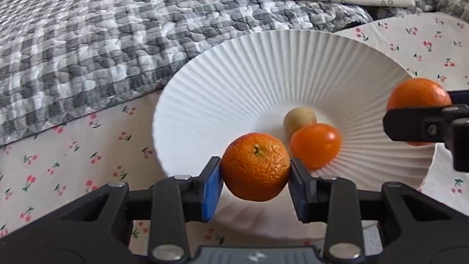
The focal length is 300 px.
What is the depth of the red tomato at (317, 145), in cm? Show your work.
Actual size ≈ 3.3 cm
Endpoints: (300, 128), (332, 159)
Apparent size = √((332 - 300)² + (159 - 128)²) = 45 px
Depth = focal length × actual size / apparent size = 300 × 3.3 / 45 = 22.0 cm
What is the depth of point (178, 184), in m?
0.099
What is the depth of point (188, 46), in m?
0.307
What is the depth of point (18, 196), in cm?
20.1
